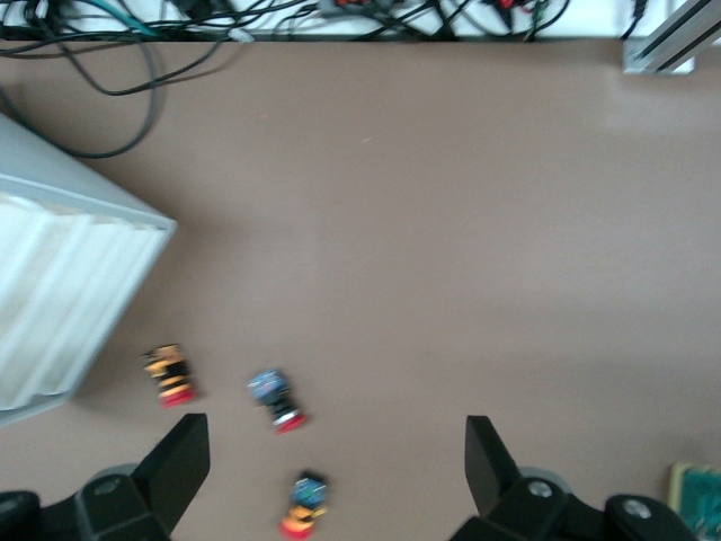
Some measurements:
### Check the distance from my fingertips to the toy figurine at (273, 397).
Roughly 40.4 centimeters.

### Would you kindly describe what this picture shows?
Two black gripper fingers reach over a tan surface with three small colourful figurines on it, along with a white ridged object at the left, part of a green object at the right and tangled cables along the top.

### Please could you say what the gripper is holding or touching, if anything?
The gripper isn't holding or touching anything.

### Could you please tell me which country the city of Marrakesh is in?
Morocco

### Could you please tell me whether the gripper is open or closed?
The gripper is open.

